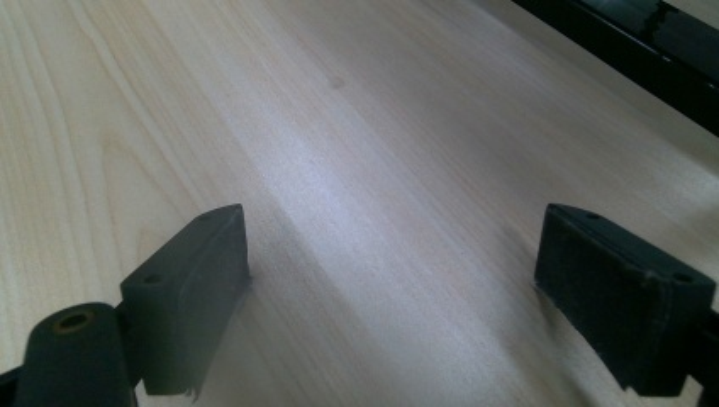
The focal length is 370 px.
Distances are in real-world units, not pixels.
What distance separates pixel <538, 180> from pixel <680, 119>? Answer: 5.8 centimeters
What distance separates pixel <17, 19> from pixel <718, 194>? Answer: 27.7 centimeters
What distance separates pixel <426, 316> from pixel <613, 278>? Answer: 4.6 centimeters
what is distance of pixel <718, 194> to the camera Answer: Around 11.2 centimeters.
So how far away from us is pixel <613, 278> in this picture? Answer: Depth: 6.6 centimeters.
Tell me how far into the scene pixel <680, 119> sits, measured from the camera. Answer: That's 12.6 centimeters.
